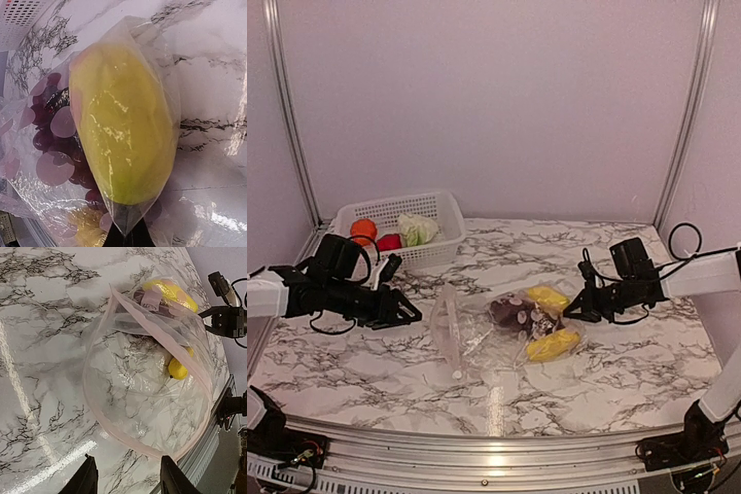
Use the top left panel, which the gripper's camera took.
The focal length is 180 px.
Under 60 centimetres from the camera, the spot at <52, 46>? -> yep
Quick one: depth of the spot at <232, 16>? A rough figure will do. -> roughly 9 centimetres
depth of the spot at <101, 69>
A rough figure will do. -> roughly 9 centimetres
I'd like to know the distance between the spot at <196, 155> and the spot at <215, 32>. A rough figure will do. -> roughly 9 centimetres
